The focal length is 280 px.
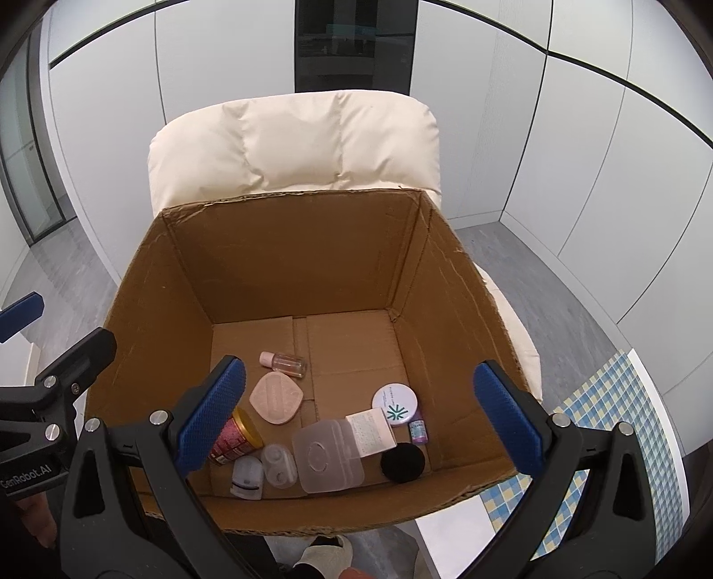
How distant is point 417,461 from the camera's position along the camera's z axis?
27.6cm

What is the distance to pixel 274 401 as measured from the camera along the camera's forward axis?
0.307 metres

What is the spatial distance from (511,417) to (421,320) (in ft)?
0.864

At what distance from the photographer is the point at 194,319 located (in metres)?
0.322

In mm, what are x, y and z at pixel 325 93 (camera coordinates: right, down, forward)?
(-55, -326, 396)

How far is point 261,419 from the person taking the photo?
29.9cm

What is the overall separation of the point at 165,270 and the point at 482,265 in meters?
1.207

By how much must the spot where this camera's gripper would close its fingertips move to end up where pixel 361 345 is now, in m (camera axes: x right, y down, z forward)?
(0.005, 0.057, 0.263)

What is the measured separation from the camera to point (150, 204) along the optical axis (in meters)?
0.652

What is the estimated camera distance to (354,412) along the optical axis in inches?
12.83

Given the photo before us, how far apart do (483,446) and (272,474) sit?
23.0 cm

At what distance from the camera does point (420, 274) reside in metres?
0.325

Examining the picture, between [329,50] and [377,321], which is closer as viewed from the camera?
[377,321]

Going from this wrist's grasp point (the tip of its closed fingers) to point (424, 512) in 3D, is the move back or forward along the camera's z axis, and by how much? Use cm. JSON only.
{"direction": "back", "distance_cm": 3.5}

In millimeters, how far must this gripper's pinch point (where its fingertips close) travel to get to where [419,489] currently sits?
155

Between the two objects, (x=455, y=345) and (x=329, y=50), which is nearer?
(x=455, y=345)

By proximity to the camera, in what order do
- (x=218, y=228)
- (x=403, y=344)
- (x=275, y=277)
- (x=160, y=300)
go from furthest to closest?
(x=403, y=344) → (x=275, y=277) → (x=218, y=228) → (x=160, y=300)

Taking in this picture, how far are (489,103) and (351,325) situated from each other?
3.482ft

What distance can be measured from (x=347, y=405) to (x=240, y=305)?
0.666 ft

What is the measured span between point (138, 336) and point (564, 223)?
1.490m

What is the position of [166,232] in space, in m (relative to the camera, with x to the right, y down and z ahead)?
(-0.212, -0.054, 0.248)

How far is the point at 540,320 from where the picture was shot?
0.956 m

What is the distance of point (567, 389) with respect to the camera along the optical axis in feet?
2.424

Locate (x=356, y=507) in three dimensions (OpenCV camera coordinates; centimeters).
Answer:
(-0.1, 18.0, 16.3)

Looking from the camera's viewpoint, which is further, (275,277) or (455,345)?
(275,277)

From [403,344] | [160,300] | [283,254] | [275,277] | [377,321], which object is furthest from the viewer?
[377,321]

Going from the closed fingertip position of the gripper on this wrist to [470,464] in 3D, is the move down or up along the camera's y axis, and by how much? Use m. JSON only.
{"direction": "down", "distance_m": 0.136}
